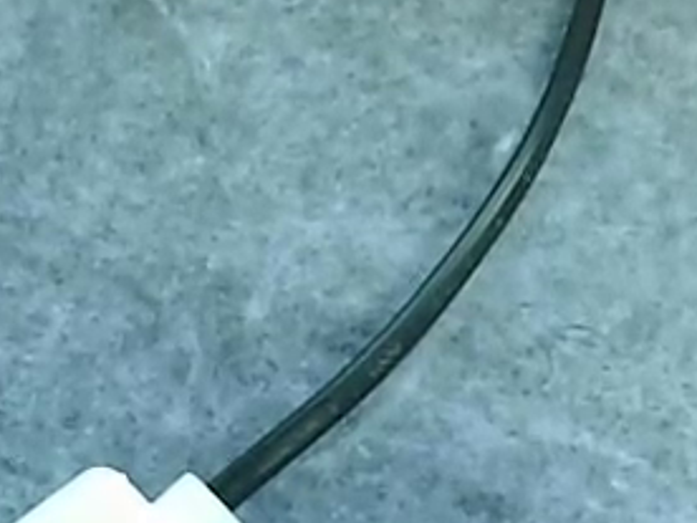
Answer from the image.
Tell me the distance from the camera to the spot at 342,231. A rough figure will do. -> 19 cm
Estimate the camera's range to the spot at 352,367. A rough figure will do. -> 17 cm
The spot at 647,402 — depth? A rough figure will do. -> 17 cm
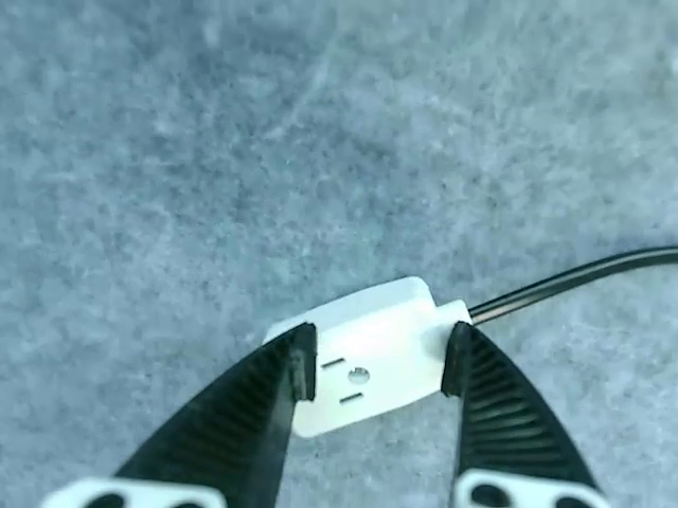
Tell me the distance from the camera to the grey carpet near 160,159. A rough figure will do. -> 12 cm
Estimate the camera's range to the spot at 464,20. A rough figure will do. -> 10 cm
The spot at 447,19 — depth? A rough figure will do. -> 10 cm
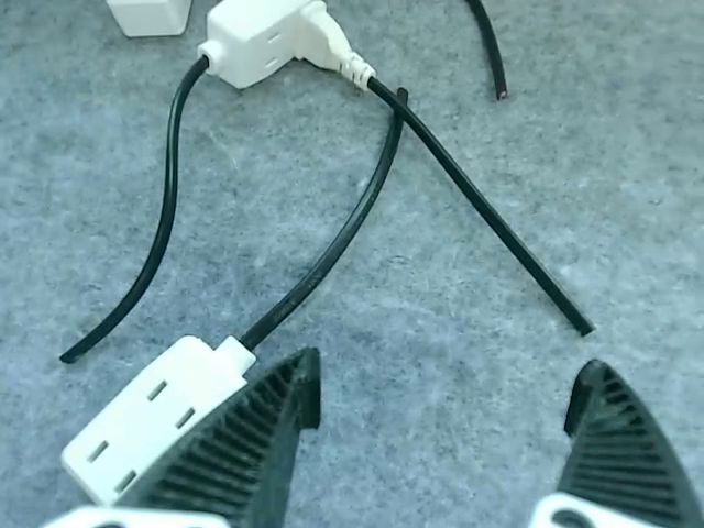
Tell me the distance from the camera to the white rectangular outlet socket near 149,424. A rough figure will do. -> 14 cm
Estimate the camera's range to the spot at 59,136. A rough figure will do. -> 21 cm
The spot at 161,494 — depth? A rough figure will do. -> 8 cm
